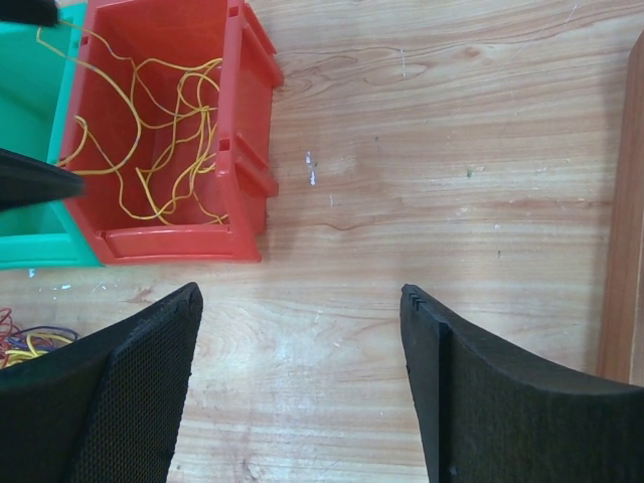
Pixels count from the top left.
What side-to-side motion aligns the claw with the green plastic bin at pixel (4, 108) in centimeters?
left: 25.6

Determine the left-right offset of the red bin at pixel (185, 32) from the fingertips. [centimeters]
left: 9.2

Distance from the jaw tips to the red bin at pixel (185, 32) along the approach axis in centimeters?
23.6

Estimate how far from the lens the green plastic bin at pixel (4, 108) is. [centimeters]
35.5

